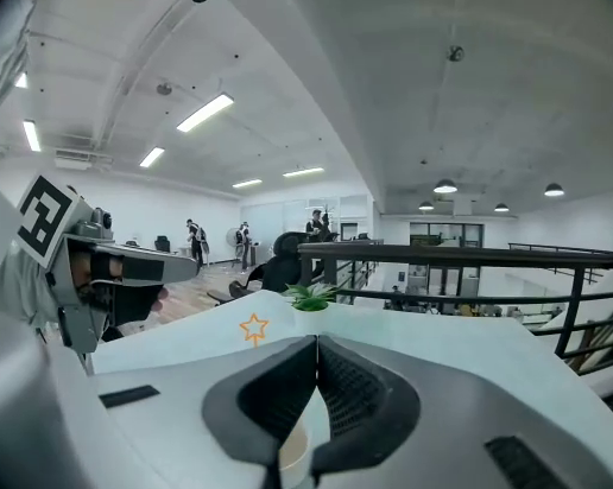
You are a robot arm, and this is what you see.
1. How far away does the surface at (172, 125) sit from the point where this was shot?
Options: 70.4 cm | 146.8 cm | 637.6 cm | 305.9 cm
305.9 cm
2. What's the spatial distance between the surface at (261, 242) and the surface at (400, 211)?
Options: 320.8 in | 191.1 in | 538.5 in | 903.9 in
191.1 in
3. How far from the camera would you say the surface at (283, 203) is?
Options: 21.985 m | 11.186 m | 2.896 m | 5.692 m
5.692 m
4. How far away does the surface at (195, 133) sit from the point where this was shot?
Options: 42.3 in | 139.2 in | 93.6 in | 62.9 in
139.2 in
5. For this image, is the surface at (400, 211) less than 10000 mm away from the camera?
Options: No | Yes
Yes
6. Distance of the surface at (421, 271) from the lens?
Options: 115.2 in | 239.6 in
239.6 in
